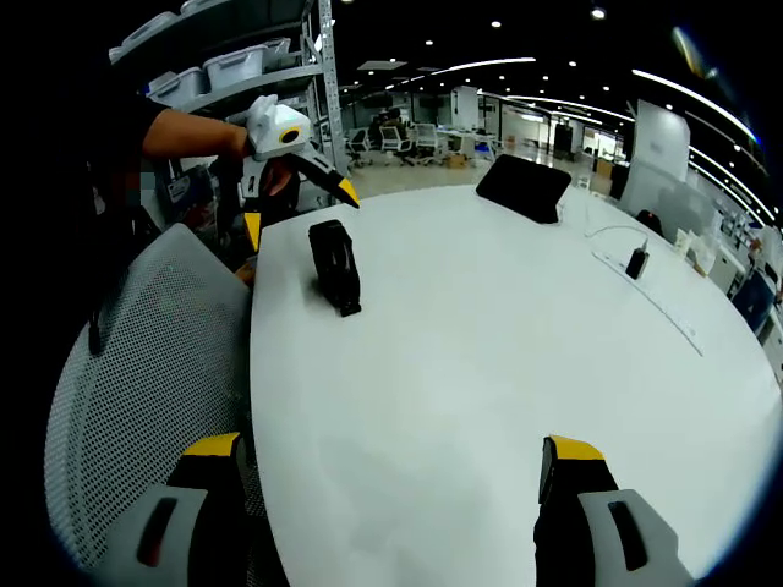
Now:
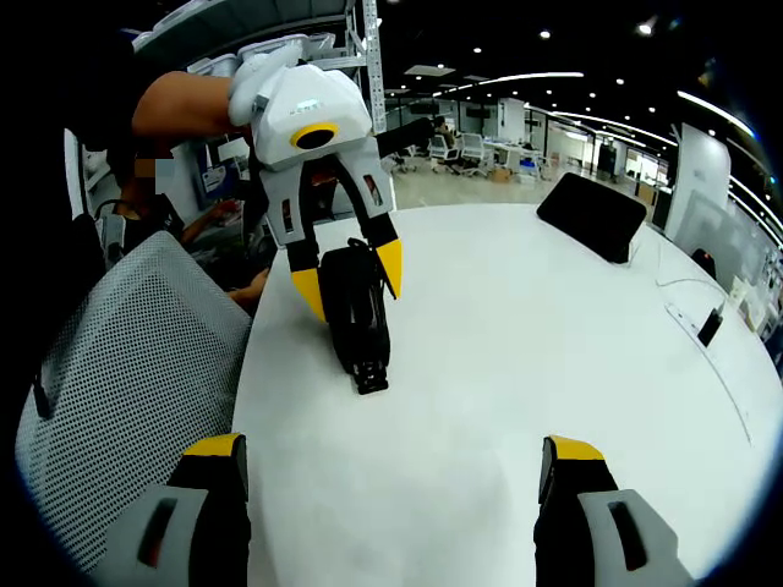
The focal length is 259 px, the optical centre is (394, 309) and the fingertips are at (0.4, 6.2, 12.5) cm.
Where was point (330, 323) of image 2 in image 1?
[319, 273]
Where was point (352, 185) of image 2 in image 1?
[323, 175]
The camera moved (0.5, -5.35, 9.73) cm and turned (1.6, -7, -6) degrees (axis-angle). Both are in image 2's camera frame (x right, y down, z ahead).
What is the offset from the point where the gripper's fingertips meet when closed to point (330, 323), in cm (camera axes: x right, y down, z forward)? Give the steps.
Match in image 1: (319, 273)
Lens distortion: too large to triangulate
Depth by eye ≈ 19.7 cm
Right of the camera = (x − centre x) × depth ÷ focal length = (330 − 394) × 19.7 ÷ 259 = -4.9 cm
Down from the camera = (y − centre y) × depth ÷ focal length = (323 − 309) × 19.7 ÷ 259 = 1.1 cm
From the fingertips = (right, down, depth) − fingertips = (-4.9, 1.1, 19.7) − (0.4, 6.2, 12.5) = (-5.3, -5.1, 7.2) cm
Would closing now pinch that exact spot? no
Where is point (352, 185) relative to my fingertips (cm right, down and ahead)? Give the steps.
Match in image 1: (323, 175)
Lens distortion: too large to triangulate
Depth by eye ≈ 17.8 cm
Right of the camera ≈ -3.1 cm
Down from the camera ≈ -9.4 cm
From the fingertips = (right, down, depth) − fingertips = (-3.1, -9.4, 17.8) − (0.4, 6.2, 12.5) = (-3.5, -15.6, 5.3) cm
Would closing now pinch that exact spot? no
